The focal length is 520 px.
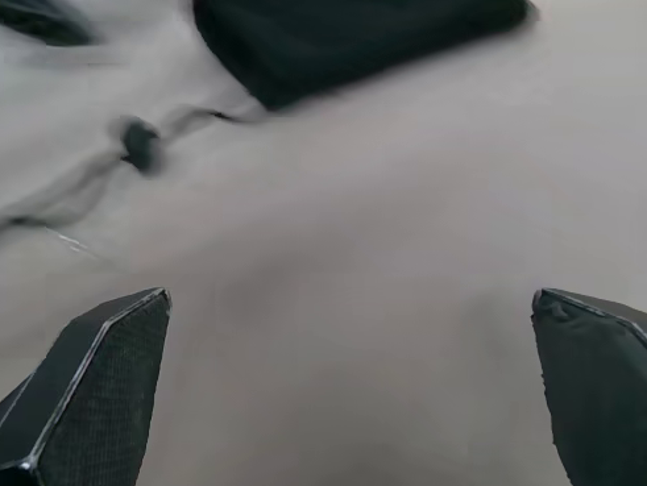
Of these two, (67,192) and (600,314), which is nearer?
(600,314)

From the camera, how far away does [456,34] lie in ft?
0.76

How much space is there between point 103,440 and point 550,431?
0.226 ft

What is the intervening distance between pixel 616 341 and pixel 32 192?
0.553 ft

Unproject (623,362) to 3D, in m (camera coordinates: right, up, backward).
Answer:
(0.042, -0.017, -0.073)

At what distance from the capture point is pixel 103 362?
0.224ft

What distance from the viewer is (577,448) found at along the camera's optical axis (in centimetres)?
7.9

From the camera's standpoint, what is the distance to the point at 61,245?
149 millimetres

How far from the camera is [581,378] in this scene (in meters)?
0.08

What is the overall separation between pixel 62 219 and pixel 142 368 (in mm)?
95

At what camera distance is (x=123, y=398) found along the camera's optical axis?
7.4cm

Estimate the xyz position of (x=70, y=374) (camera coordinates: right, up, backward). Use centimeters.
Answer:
(-3.2, -1.7, -6.2)

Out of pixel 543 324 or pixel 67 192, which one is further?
pixel 67 192

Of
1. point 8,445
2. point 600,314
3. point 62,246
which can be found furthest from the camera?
point 62,246

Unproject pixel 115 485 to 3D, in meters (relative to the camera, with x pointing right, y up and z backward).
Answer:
(-0.029, -0.034, -0.069)

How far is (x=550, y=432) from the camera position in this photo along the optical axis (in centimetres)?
8.5

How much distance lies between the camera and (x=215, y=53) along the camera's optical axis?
0.23 m

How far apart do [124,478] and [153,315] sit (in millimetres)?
27

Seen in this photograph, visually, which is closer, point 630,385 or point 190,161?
point 630,385

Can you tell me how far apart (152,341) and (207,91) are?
0.14 meters

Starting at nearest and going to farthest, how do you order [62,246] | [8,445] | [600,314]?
[8,445]
[600,314]
[62,246]

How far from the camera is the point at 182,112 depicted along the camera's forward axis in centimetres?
19.5
